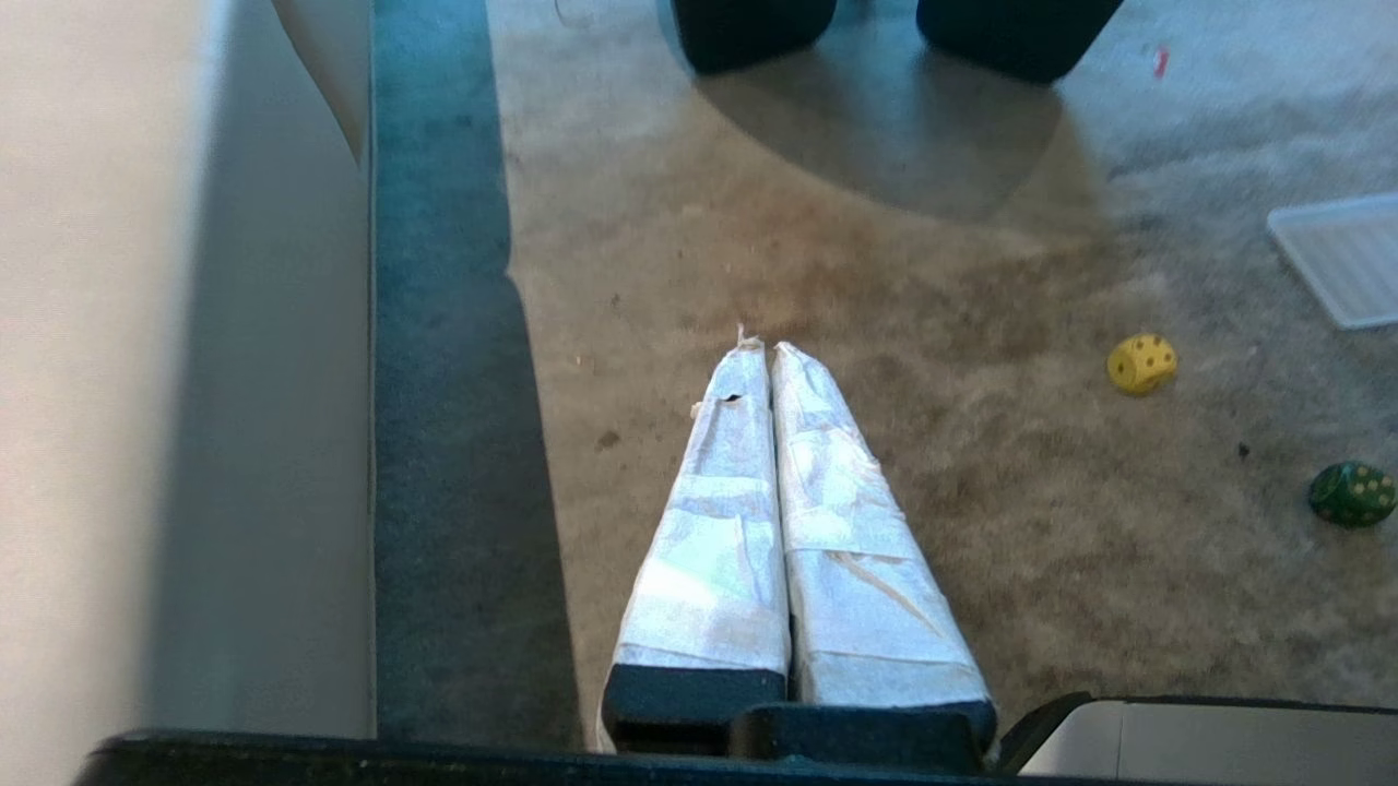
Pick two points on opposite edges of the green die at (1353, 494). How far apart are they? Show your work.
Physical size ≈ 6.5 cm
Opposite edges: (1353, 462), (1353, 526)
Size in pixels = 526 - 462 = 64 px
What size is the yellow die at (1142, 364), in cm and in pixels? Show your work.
Physical size ≈ 6.0 cm
Opposite edges: (1126, 340), (1157, 386)
Size in pixels = √((1157 - 1126)² + (386 - 340)²) = 55 px
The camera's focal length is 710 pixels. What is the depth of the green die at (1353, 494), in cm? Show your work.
Depth = focal length × physical size / size in pixels = 710 × 6.5 / 64 = 72.1 cm
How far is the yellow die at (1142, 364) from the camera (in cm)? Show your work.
Depth = focal length × physical size / size in pixels = 710 × 6.0 / 55 = 77.5 cm
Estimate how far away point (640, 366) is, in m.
0.826
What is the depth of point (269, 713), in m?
0.353
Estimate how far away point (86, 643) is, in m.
0.273
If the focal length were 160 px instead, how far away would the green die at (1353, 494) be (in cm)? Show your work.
Depth = focal length × physical size / size in pixels = 160 × 6.5 / 64 = 16.2 cm
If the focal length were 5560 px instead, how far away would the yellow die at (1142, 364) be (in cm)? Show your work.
Depth = focal length × physical size / size in pixels = 5560 × 6.0 / 55 = 606.5 cm
